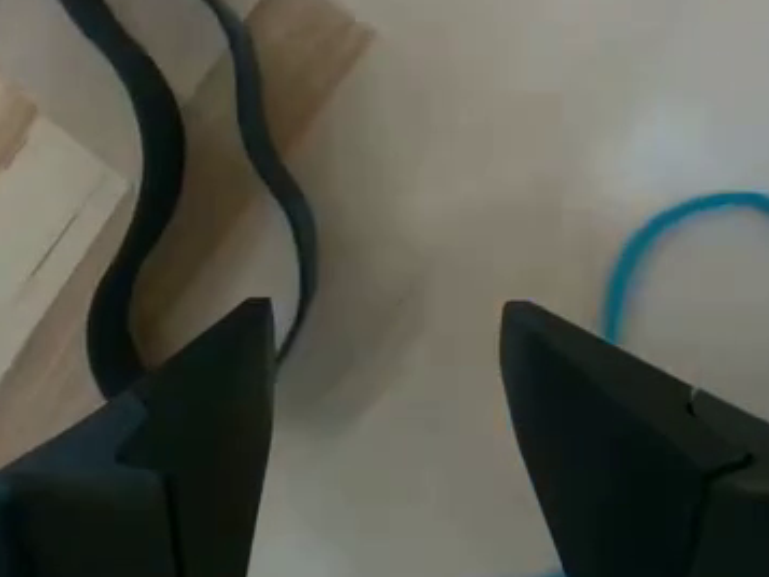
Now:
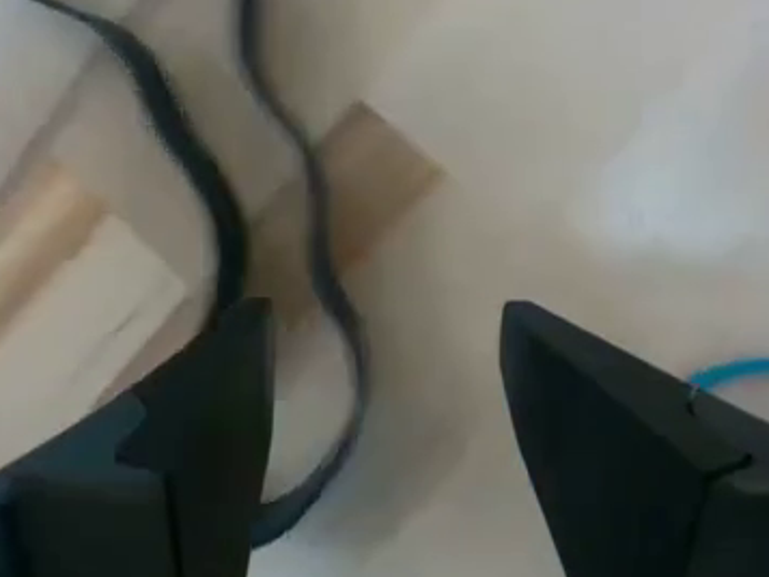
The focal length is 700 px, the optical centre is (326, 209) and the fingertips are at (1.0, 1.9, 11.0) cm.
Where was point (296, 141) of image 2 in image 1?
[222, 18]
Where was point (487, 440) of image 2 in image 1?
[444, 312]
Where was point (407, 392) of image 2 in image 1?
[357, 267]
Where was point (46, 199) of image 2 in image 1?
out of view
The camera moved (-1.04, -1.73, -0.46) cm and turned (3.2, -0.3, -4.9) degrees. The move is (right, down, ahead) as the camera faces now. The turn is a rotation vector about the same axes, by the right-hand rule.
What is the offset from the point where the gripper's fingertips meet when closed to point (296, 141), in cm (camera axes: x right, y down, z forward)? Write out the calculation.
Match in image 1: (222, 18)
Lens distortion: small
With the camera's turn undone = (222, 18) rotated by (-3.2, 0.3, 4.9) degrees = (242, 52)
Disparity in y = 52 - 141 = -89 px
Pixels from centre = 52 - 209 = -157 px
Depth = (focal length * move down - pixels from centre * move ahead) / disparity = (700 * (-1.73) - (-157) * (-0.46)) / (-89) = (-1211 - 72.22) / (-89) = -1283.22 / (-89) = 14.4 cm
Right of the camera = (x - centre x) * depth / focal length = (296 - 326) * 14.4 / 700 = -0.6 cm
Down from the camera = (y - centre y) * depth / focal length = (141 - 209) * 14.4 / 700 = -1.4 cm
From the fingertips = (right, down, depth) - fingertips = (-0.6, -1.4, 14.4) - (1.0, 1.9, 11.0) = (-1.6, -3.3, 3.4) cm
Would closing now pinch that exact spot? no
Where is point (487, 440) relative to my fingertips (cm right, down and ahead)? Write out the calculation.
Match in image 1: (444, 312)
Lens distortion: small
With the camera's turn undone = (444, 312) rotated by (-3.2, 0.3, 4.9) degrees = (438, 362)
Disparity in y = 362 - 440 = -78 px
Pixels from centre = 362 - 209 = 153 px
Depth = (focal length * move down - pixels from centre * move ahead) / disparity = (700 * (-1.73) - 153 * (-0.46)) / (-78) = (-1211 - (-70.38)) / (-78) = -1140.62 / (-78) = 14.6 cm
Right of the camera = (x - centre x) * depth / focal length = (487 - 326) * 14.6 / 700 = 3.4 cm
Down from the camera = (y - centre y) * depth / focal length = (440 - 209) * 14.6 / 700 = 4.8 cm
From the fingertips = (right, down, depth) - fingertips = (3.4, 4.8, 14.6) - (1.0, 1.9, 11.0) = (2.4, 2.9, 3.6) cm
Would closing now pinch that exact spot? no
